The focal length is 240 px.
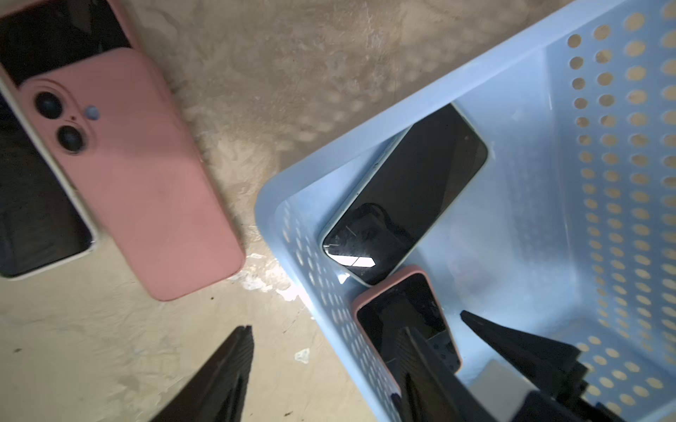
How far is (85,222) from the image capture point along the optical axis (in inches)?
6.28

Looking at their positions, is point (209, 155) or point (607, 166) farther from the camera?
point (607, 166)

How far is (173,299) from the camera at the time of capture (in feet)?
0.575

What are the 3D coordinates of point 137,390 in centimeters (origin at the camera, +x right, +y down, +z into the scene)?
(-16.7, 15.4, 20.8)

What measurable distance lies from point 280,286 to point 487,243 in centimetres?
19.6

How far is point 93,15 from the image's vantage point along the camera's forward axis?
0.429 ft

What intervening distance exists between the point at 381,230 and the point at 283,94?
0.399 feet

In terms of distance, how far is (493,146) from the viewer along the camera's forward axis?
0.201 meters

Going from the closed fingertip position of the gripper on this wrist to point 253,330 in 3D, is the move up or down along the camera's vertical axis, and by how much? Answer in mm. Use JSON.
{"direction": "down", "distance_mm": 55}

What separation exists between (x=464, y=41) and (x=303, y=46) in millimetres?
120

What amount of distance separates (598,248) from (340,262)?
0.793 ft

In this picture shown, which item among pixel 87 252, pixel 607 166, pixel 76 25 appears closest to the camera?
pixel 76 25

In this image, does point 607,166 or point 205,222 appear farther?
point 607,166

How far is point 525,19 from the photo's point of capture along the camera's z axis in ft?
0.588

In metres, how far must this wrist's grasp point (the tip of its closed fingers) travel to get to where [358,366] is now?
0.053

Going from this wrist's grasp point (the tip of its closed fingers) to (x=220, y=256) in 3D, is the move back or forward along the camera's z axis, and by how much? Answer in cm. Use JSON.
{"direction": "forward", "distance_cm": 7.8}

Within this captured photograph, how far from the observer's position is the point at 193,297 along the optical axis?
19.5cm

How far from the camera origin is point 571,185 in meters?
0.219

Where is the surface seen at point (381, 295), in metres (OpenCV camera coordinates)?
(0.047, 0.074, 0.207)

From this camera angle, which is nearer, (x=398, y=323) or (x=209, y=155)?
(x=209, y=155)

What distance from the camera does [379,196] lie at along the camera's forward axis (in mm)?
186

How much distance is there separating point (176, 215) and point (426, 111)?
16.2 centimetres

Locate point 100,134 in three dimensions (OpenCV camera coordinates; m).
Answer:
(-0.135, -0.039, 0.141)

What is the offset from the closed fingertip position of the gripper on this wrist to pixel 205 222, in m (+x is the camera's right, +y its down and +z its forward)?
(-0.085, -0.039, 0.070)

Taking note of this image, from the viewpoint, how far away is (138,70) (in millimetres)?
135

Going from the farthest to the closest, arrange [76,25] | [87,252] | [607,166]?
[607,166] → [87,252] → [76,25]

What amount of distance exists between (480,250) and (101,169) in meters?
0.303
